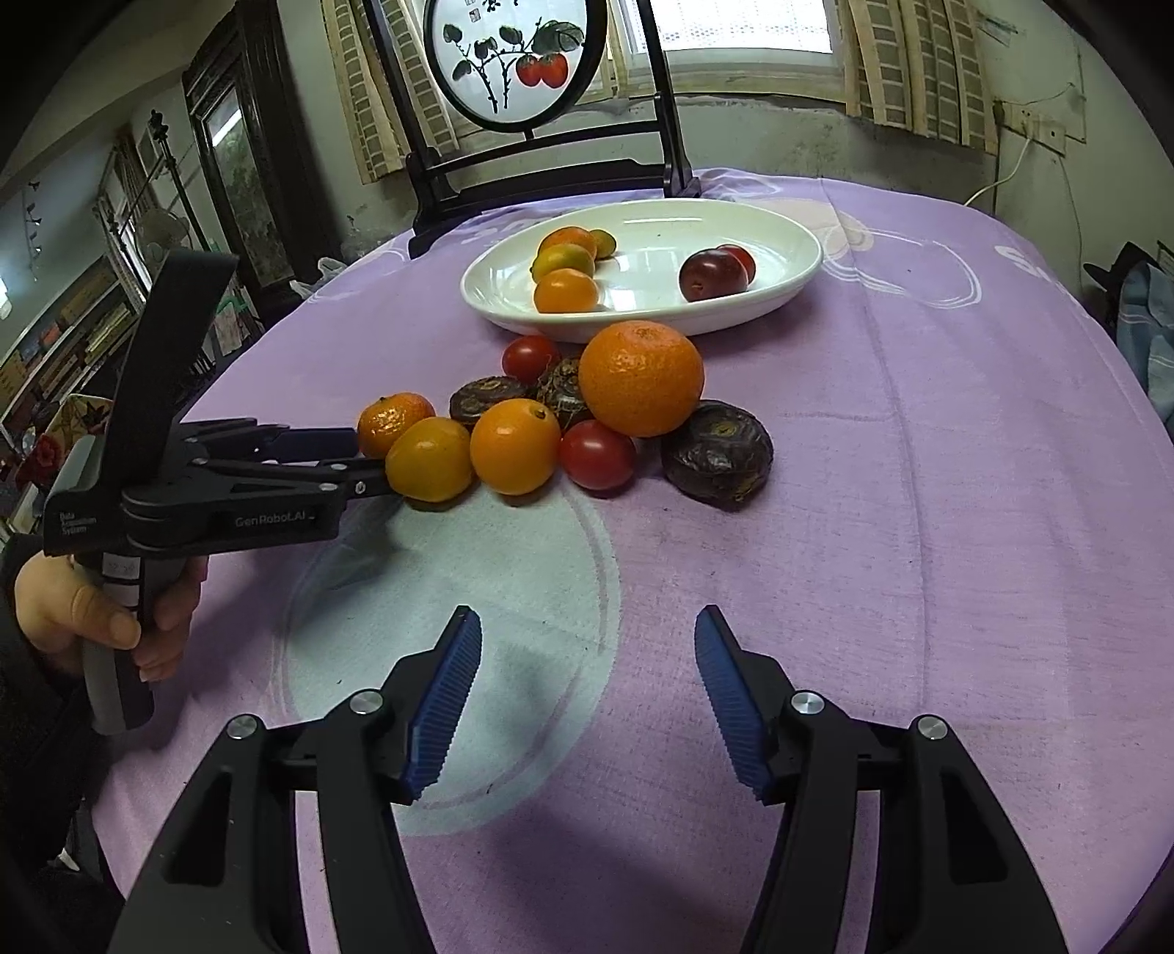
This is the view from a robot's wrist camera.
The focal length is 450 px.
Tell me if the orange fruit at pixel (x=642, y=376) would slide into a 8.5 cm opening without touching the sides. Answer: Yes
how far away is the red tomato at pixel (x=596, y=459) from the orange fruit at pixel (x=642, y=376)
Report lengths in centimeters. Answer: Just about 3.6 cm.
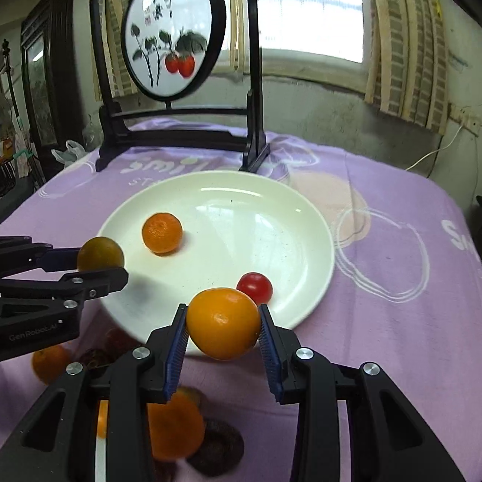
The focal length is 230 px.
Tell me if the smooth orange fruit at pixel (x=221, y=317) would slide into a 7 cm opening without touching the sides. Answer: Yes
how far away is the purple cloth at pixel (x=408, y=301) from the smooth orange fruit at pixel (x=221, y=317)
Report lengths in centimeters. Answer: Just about 21.6 cm.
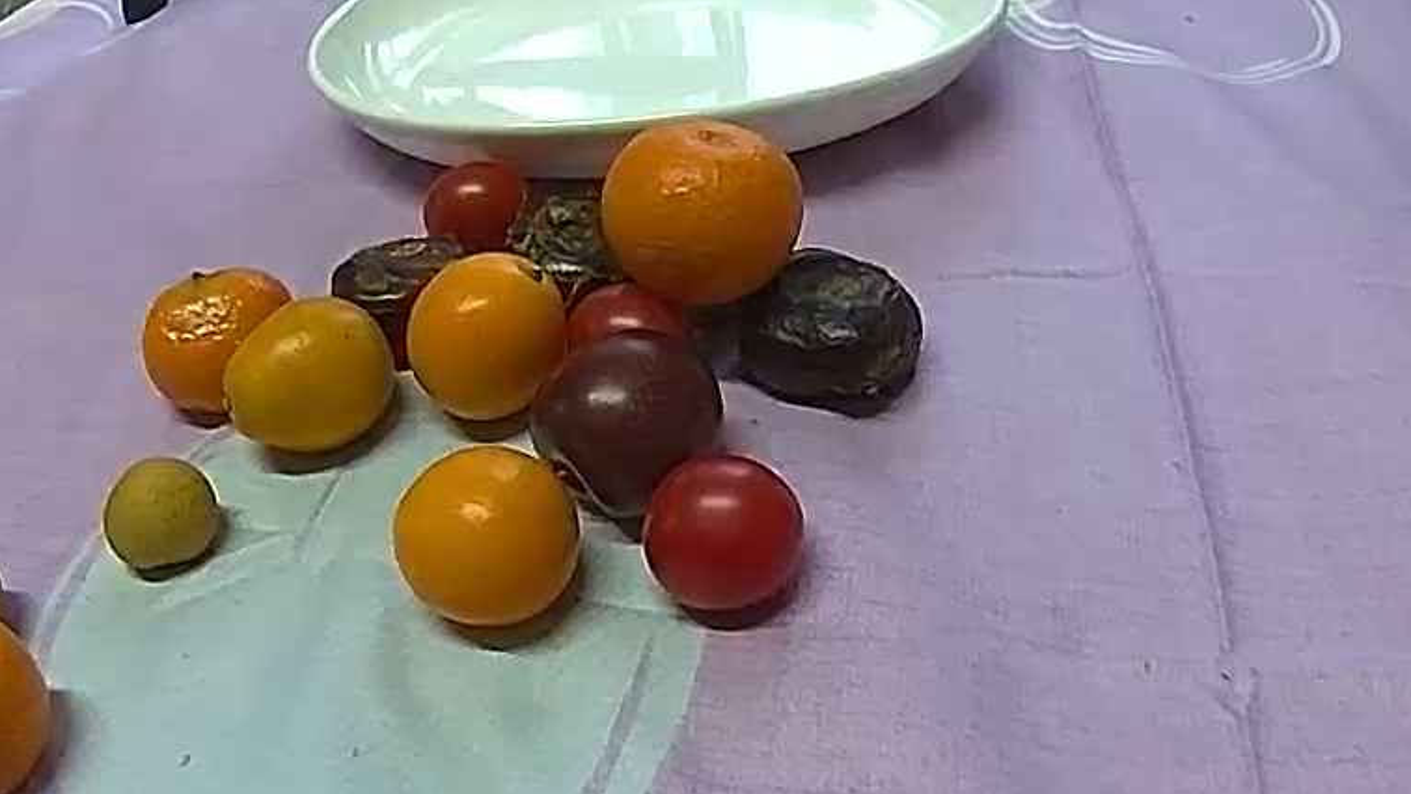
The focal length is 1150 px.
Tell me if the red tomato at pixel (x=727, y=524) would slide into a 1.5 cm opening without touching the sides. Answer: No
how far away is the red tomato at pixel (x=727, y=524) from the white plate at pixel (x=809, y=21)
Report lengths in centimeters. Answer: Just about 29.3 cm.
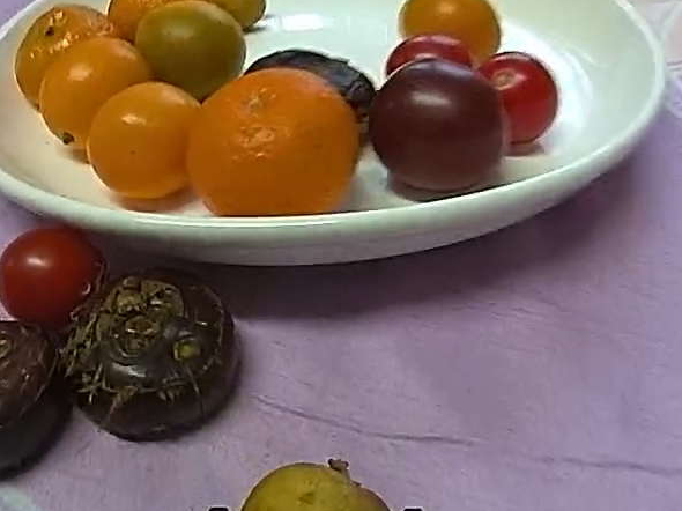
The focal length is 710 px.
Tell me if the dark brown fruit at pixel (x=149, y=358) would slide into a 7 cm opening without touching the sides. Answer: Yes
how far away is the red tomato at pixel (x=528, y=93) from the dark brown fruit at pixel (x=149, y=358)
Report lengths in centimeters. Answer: Just about 13.6 cm.
